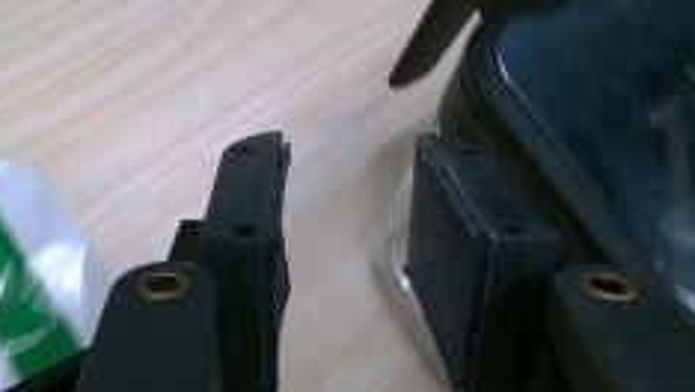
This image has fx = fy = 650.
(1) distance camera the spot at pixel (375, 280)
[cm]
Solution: 18.8 centimeters
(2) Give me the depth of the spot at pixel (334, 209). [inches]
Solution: 7.8 inches
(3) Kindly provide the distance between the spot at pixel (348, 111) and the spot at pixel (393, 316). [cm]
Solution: 7.1 centimeters
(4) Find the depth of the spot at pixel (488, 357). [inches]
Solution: 3.3 inches
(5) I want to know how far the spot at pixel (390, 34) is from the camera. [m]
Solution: 0.237 meters
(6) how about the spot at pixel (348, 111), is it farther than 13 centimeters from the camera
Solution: yep
